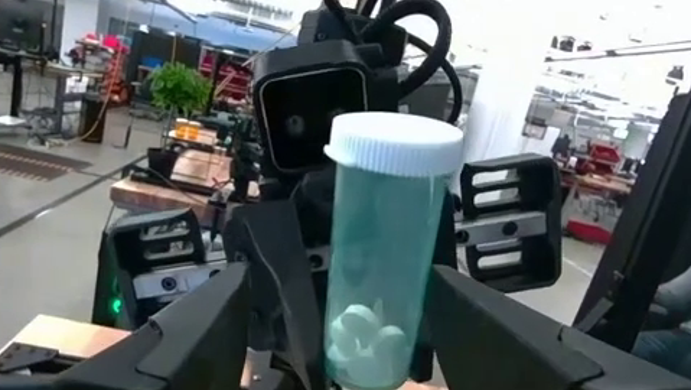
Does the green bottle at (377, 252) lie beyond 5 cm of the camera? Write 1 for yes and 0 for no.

1

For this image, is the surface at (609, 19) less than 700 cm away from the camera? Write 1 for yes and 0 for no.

1

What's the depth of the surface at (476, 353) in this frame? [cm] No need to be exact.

About 8 cm from the camera.

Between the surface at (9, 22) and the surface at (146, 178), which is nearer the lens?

The surface at (146, 178) is closer.

